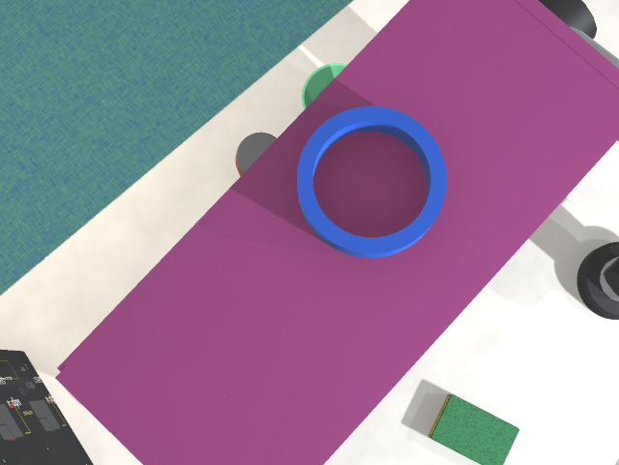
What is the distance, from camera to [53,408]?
1159 mm

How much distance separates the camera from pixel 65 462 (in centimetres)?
107.0

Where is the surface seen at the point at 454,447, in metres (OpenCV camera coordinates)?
(0.176, 0.261, 1.139)

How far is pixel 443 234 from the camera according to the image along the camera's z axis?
2.030ft

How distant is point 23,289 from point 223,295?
2.193ft

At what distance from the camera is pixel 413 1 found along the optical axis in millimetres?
643

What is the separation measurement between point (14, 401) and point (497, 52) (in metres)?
0.68

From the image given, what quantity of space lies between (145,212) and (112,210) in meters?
0.04

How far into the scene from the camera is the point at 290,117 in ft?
4.05

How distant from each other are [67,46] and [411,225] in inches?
59.33

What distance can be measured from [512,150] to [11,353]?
73.9cm

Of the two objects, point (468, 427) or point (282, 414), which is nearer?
point (282, 414)

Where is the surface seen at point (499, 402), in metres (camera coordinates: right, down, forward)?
(0.239, 0.213, 1.178)

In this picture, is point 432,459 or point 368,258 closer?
point 368,258

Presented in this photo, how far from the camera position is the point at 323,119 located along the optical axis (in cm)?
63.1

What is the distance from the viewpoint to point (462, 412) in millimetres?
1145

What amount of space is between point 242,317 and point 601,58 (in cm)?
29.8

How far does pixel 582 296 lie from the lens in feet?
3.88

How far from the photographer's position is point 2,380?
3.418 ft

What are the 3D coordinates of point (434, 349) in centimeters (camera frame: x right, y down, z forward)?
(15.9, 14.8, 118.8)

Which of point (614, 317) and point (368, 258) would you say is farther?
point (614, 317)
